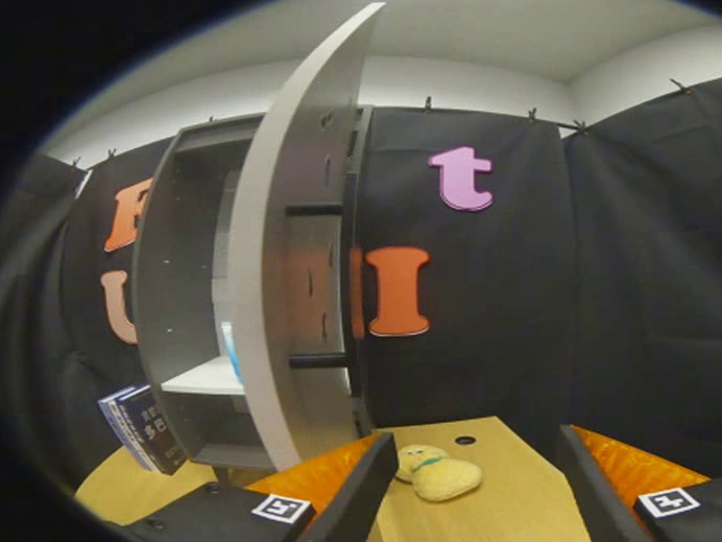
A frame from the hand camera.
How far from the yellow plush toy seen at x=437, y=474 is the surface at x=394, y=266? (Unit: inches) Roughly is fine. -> It's about 27 in.
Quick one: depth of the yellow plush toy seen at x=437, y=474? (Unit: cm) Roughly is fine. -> It's about 51 cm away.
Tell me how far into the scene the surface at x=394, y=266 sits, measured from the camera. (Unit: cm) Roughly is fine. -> The depth is 105 cm.
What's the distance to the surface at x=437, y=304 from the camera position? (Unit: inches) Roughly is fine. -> The depth is 40 in.
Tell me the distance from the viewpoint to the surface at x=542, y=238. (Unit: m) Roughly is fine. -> Maybe 1.03 m.
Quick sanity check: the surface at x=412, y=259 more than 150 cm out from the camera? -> no
